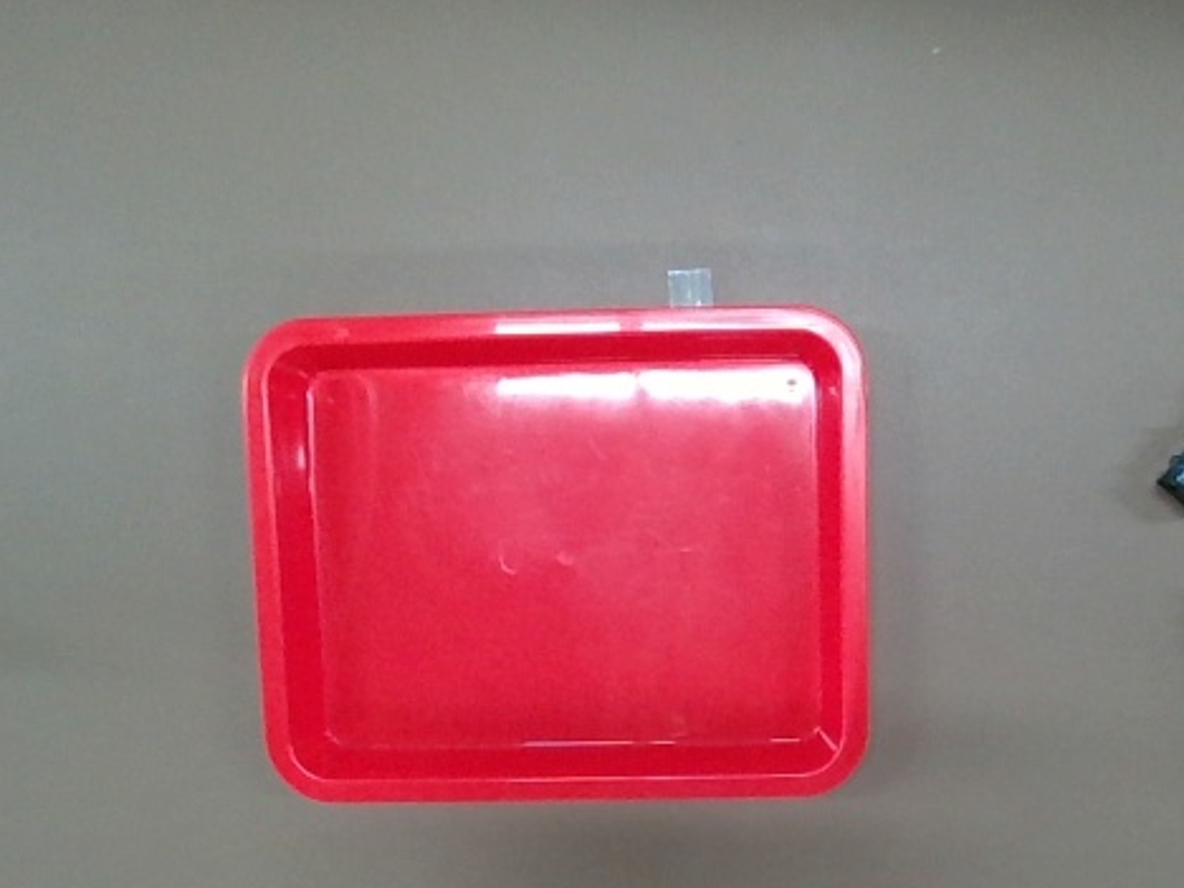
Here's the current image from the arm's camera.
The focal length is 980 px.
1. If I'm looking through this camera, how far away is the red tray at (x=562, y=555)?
The depth is 55.4 centimeters.
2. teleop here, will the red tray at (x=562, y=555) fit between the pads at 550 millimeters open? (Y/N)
Y.
